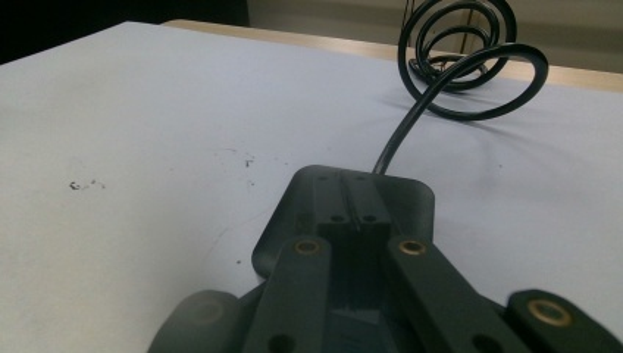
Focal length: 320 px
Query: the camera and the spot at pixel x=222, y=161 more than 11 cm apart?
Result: yes
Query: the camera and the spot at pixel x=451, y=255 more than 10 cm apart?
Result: yes
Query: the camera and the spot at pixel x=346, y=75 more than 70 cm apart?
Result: no
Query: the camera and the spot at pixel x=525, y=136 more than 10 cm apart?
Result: yes
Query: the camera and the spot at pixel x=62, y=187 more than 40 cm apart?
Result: no
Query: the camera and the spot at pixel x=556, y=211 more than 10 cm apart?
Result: yes
